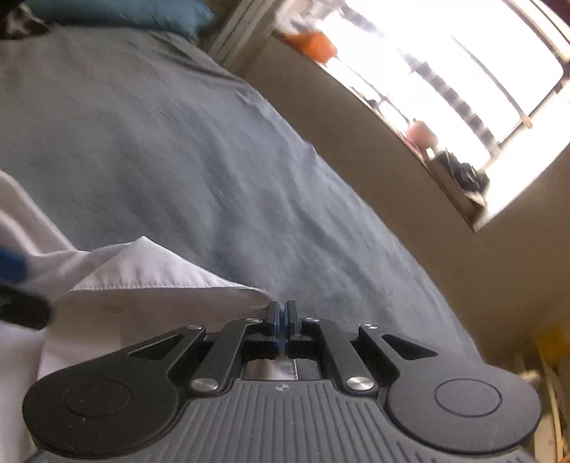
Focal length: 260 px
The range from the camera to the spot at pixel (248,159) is 335 mm.
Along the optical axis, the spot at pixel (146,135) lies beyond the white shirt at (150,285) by 128 mm.
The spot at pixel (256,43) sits 1050 mm from the camera.
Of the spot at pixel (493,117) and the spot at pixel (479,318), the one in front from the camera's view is the spot at pixel (479,318).
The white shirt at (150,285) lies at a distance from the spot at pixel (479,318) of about 1386 mm.
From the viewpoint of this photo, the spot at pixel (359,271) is 333 mm away.
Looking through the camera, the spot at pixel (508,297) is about 912 mm away.
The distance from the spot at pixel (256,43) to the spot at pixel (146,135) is 1208 mm.
